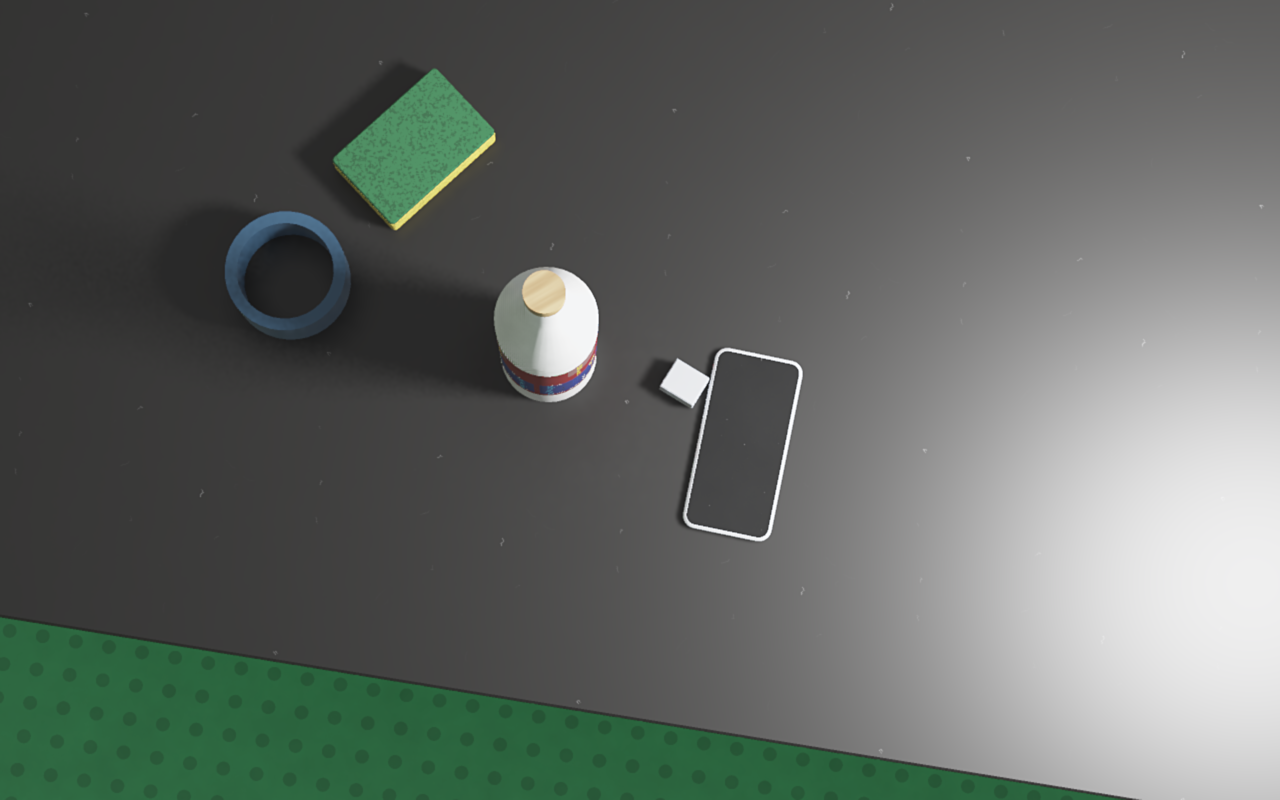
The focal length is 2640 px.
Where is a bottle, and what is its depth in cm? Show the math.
Position in the image: (547, 333)
Edge pixels: (496, 334), (596, 334)
Span in the image = 596 - 496 = 100 px
True span: about 7.3 cm
Depth = focal length * true span / span in the image = 2640 * 7.3 / 100 = 192.7 cm
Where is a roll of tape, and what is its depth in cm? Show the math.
Position in the image: (263, 235)
Edge pixels: (254, 220), (321, 330)
Span in the image = sqrt((321 - 254)^2 + (330 - 220)^2) = 129 px
True span: about 10.1 cm
Depth = focal length * true span / span in the image = 2640 * 10.1 / 129 = 206.7 cm
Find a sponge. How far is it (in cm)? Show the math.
Position in the image: (414, 149)
Edge pixels: (362, 195), (466, 101)
Span in the image = sqrt((466 - 362)^2 + (195 - 101)^2) = 140 px
True span: about 11.2 cm
Depth = focal length * true span / span in the image = 2640 * 11.2 / 140 = 211.2 cm
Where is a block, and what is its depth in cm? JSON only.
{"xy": [684, 383], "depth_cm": 209.5}
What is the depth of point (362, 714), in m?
2.974
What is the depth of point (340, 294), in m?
2.071
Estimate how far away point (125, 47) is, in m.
2.141
